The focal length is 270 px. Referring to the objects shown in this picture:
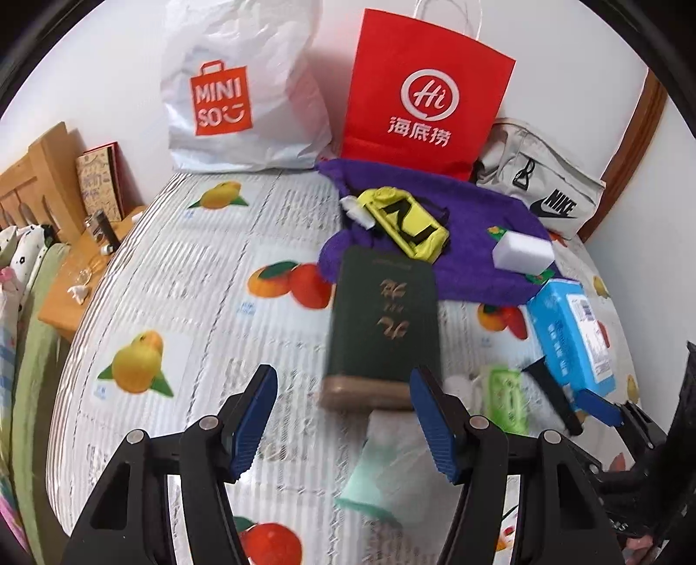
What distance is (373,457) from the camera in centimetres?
17.2

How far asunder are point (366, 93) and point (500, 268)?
0.309m

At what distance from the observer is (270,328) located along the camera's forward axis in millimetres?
227

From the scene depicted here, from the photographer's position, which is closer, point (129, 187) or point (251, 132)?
point (251, 132)

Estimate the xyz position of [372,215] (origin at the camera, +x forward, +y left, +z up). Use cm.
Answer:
(27.9, -3.1, 9.3)

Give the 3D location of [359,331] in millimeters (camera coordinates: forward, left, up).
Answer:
(171, -10, -19)

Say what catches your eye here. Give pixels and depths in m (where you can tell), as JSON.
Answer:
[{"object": "white MINISO bag", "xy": [235, 87], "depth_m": 0.214}, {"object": "green tissue pack", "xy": [505, 398], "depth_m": 0.195}, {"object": "white sponge", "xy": [522, 252], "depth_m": 0.279}, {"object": "wooden side table", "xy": [74, 278]}, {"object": "purple towel", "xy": [474, 204], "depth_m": 0.388}, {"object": "blue tissue pack", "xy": [570, 330], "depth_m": 0.215}]

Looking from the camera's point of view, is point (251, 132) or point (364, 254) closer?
point (364, 254)

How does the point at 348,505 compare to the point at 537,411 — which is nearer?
the point at 348,505

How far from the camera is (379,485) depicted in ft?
0.548

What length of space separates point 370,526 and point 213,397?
0.160 m

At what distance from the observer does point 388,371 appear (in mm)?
158

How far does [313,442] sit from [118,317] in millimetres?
225

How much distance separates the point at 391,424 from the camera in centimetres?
17.0

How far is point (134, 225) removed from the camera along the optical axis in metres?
0.269

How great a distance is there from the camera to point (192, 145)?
289mm

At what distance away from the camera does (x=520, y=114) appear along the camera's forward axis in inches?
14.20

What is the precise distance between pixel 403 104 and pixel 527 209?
0.274 meters
